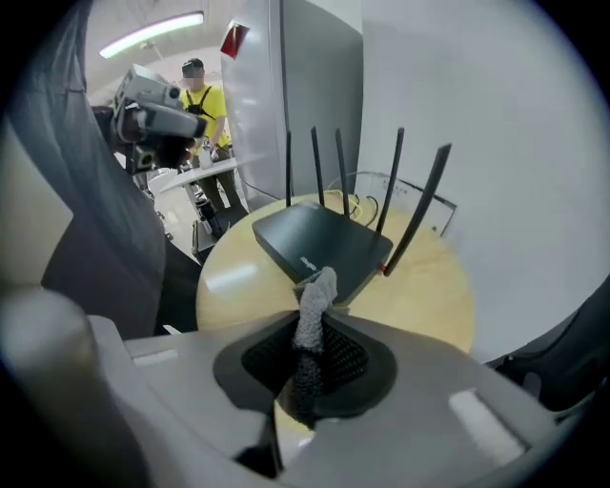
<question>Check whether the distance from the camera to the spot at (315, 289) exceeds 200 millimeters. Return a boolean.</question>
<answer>false</answer>
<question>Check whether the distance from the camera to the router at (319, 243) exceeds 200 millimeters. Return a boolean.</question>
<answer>true</answer>
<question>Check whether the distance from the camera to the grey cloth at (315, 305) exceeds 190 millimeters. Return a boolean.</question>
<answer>false</answer>
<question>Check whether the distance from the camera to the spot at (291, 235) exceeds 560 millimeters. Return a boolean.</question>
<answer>false</answer>
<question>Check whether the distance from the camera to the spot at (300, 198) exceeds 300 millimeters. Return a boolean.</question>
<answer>true</answer>
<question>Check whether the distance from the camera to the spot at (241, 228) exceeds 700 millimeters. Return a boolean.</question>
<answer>false</answer>
